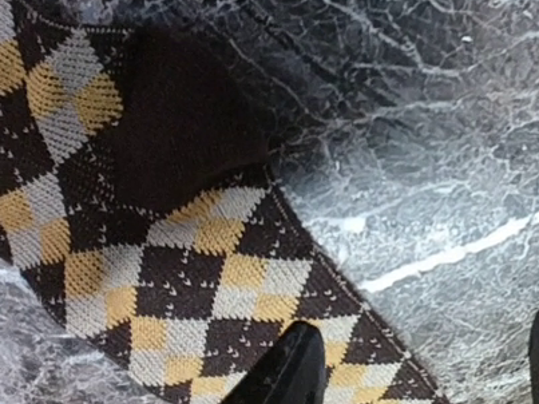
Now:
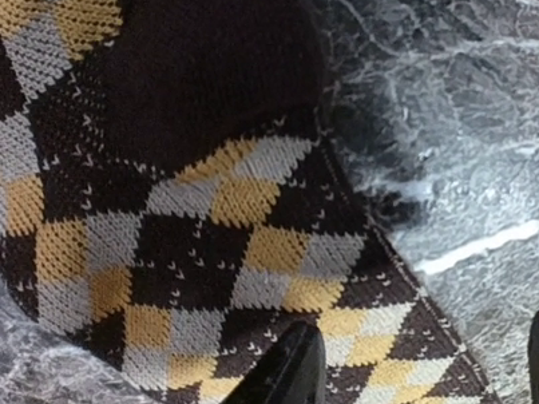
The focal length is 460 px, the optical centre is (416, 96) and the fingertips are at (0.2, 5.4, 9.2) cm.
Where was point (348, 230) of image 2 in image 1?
[298, 256]
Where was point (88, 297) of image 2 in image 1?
[104, 309]
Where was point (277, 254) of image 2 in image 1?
[245, 275]
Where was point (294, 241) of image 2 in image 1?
[257, 265]
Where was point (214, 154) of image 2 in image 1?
[193, 201]
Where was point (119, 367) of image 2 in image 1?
[127, 366]
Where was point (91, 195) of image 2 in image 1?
[106, 232]
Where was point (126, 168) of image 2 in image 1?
[131, 212]
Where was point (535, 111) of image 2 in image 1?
[448, 158]
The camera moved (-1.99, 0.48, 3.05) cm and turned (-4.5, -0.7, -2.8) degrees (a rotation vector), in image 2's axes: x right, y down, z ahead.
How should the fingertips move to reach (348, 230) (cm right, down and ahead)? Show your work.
Match in image 1: (298, 256)
Lens distortion: too large to triangulate
Depth by eye ≈ 9.9 cm
Right of the camera = (x - centre x) * depth / focal length = (348 - 416) * 9.9 / 460 = -1.5 cm
Down from the camera = (y - centre y) * depth / focal length = (230 - 96) * 9.9 / 460 = 2.9 cm
From the fingertips = (right, down, depth) - fingertips = (-1.5, 2.9, 9.9) - (0.2, 5.4, 9.2) = (-1.7, -2.5, 0.7) cm
Between the fingers? no
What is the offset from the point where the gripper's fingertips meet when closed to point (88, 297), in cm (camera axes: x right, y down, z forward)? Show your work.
Match in image 1: (104, 309)
Lens distortion: too large to triangulate
Depth by eye ≈ 7.3 cm
Right of the camera ≈ -6.8 cm
Down from the camera ≈ 4.2 cm
From the fingertips = (right, down, depth) - fingertips = (-6.8, 4.2, 7.3) - (0.2, 5.4, 9.2) = (-7.0, -1.2, -1.9) cm
Between the fingers? no
